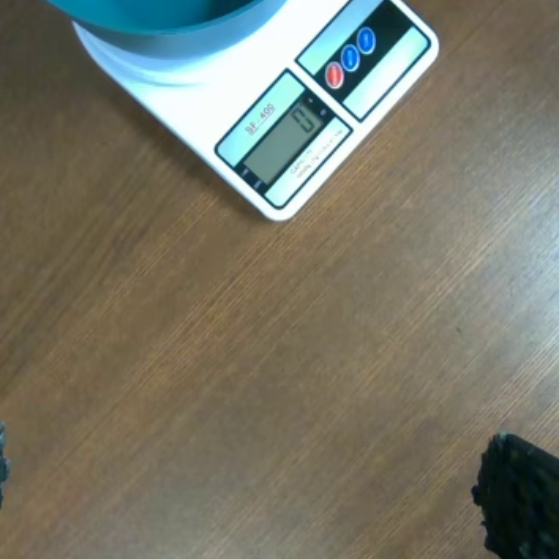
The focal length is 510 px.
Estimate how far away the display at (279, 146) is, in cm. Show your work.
Actual size ≈ 5.2 cm
Endpoints: (254, 174), (312, 112)
Size in pixels = √((312 - 254)² + (174 - 112)²) = 85 px
Depth = focal length · actual size / size in pixels = 510 · 5.2 / 85 = 31.2 cm
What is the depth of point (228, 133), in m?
0.308
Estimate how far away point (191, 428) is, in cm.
32.0
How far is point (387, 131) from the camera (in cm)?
32.6
